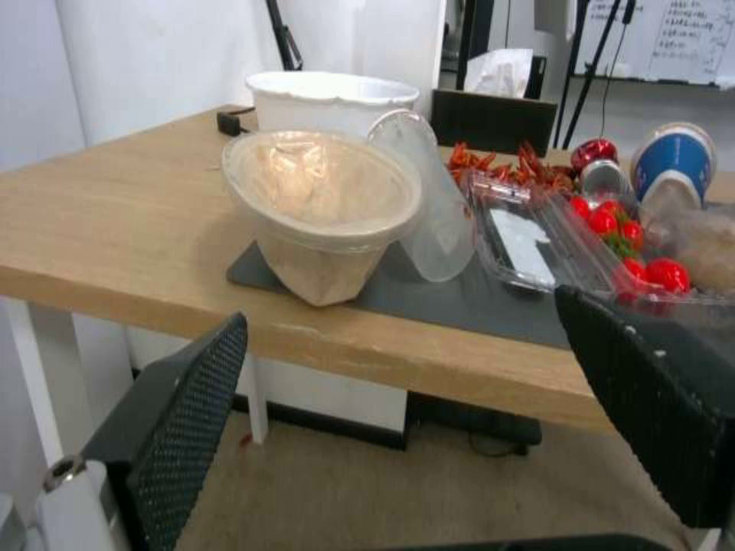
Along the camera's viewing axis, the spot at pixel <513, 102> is 64.8 centimetres out.
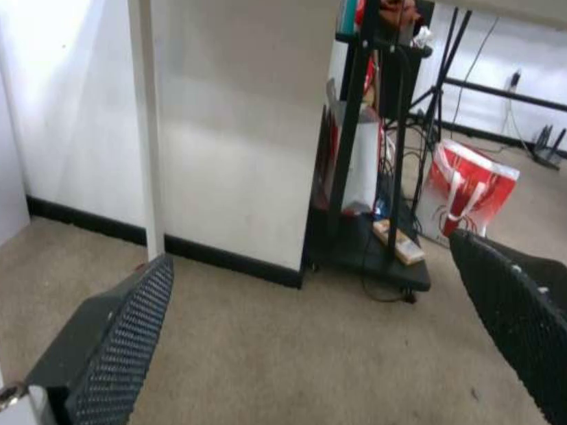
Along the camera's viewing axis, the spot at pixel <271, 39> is 78.5 centimetres out.
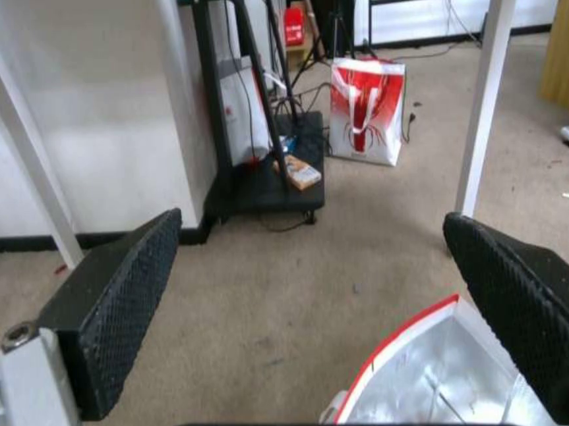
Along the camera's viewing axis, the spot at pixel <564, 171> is 113.5 centimetres out.
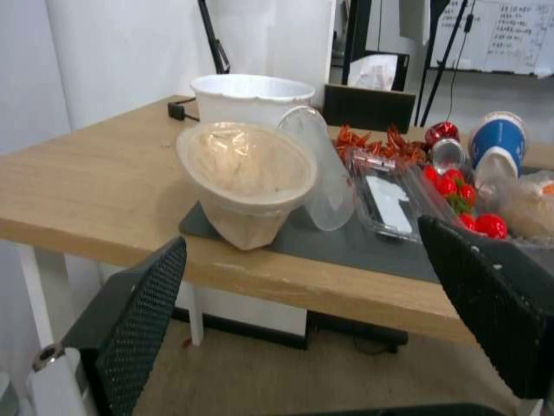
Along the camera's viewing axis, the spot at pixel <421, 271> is 27.3 centimetres out.
